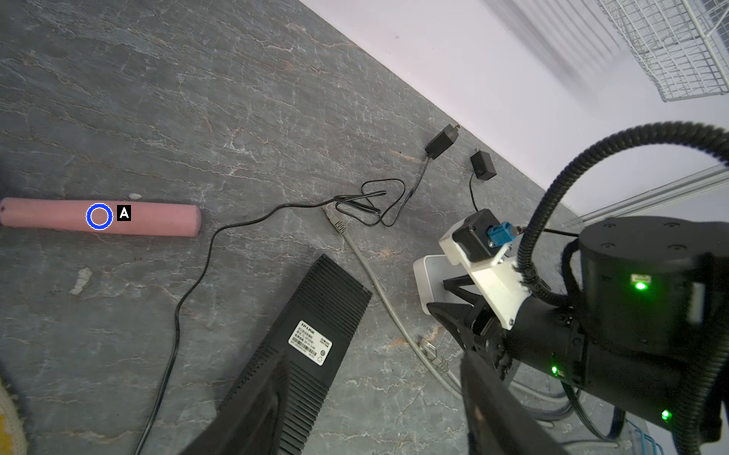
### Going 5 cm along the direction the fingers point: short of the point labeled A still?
yes

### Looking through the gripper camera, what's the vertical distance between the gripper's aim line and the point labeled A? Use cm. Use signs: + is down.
-1.1

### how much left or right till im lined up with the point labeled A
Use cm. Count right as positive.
-18.8

